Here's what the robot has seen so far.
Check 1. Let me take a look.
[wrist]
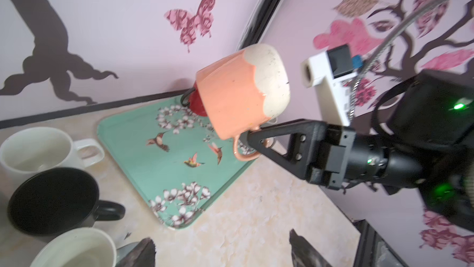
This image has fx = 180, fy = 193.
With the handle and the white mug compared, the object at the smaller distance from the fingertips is the handle.
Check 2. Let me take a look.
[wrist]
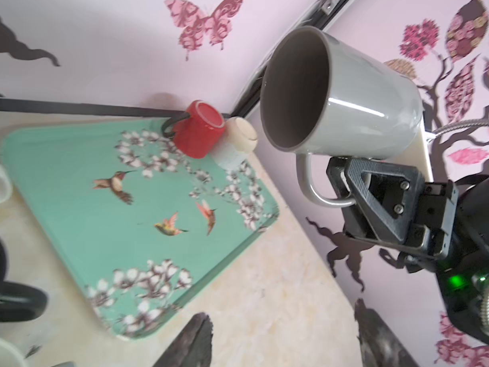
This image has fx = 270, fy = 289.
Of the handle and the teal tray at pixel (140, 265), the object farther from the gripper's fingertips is the teal tray.
